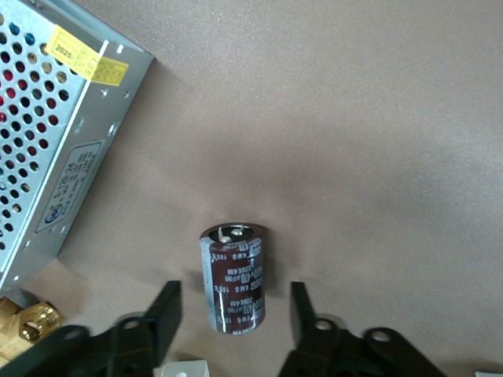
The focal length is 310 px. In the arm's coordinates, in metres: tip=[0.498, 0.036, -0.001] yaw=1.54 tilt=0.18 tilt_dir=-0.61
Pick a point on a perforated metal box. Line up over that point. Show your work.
Perforated metal box: pixel (47, 133)
Going straight down, the gripper lands at: (234, 306)
Gap right in the picture ≈ -0.064 m
Gap up in the picture ≈ 0.095 m
Picture right, in the arm's axes = (cos(yaw), sin(yaw)) = (cos(1.54), sin(1.54)) = (0.031, 1.000)
Picture up, in the arm's axes = (-sin(yaw), cos(yaw)) = (-1.000, 0.031)
Move = gap right × picture right + gap up × picture up = -0.064 × (0.031, 1.000) + 0.095 × (-1.000, 0.031) = (-0.097, -0.061) m
Goal = tip + move = (0.498, 0.036) + (-0.097, -0.061) = (0.401, -0.025) m
Distance to move = √((-0.097)² + (-0.061)²) = 0.115 m
Lined up before the move (within 0.02 m)? 0.115 ≥ 0.02, so no
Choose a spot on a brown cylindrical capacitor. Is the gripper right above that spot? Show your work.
Brown cylindrical capacitor: pixel (233, 278)
Going straight down, the gripper lands at: (234, 306)
Gap right in the picture ≈ 0.004 m
Gap up in the picture ≈ 0.030 m
Picture right, in the arm's axes = (cos(yaw), sin(yaw)) = (cos(1.54), sin(1.54)) = (0.031, 1.000)
Picture up, in the arm's axes = (-sin(yaw), cos(yaw)) = (-1.000, 0.031)
Move = gap right × picture right + gap up × picture up = 0.004 × (0.031, 1.000) + 0.030 × (-1.000, 0.031) = (-0.030, 0.005) m
Goal = tip + move = (0.498, 0.036) + (-0.030, 0.005) = (0.468, 0.041) m
Distance to move = √((-0.030)² + 0.005²) = 0.030 m
Lined up (within 0.02 m)? 0.030 ≥ 0.02, so no
